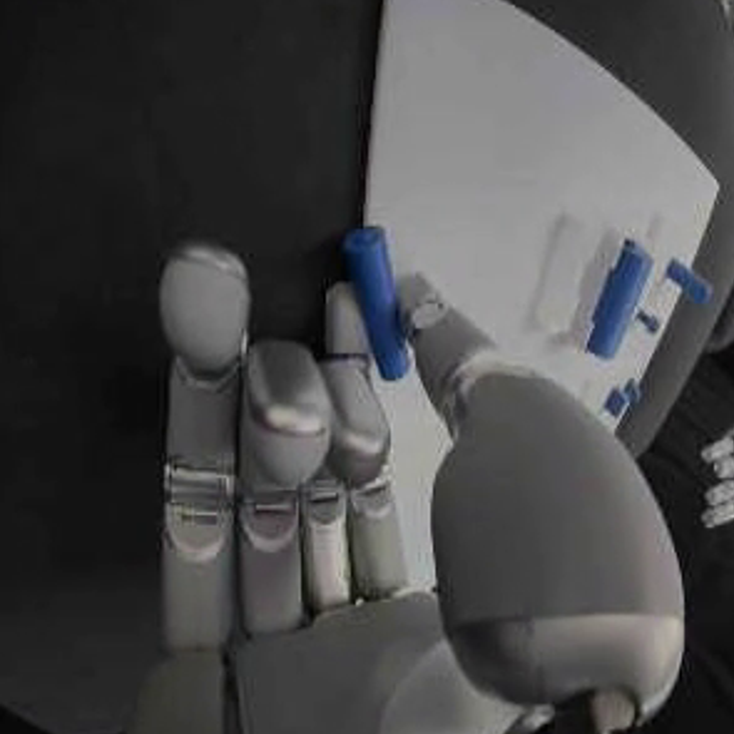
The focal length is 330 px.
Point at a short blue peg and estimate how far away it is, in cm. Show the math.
Location: (374, 299)
Opposite edges: (360, 227), (392, 380)
Span in the image = √((392 - 360)² + (380 - 227)²) = 156 px
Real span ≈ 5.8 cm
Distance from the camera = focal length · real span / span in the image = 330 · 5.8 / 156 = 12.3 cm
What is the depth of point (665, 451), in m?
1.268
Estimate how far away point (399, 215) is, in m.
0.117
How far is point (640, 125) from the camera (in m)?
0.143
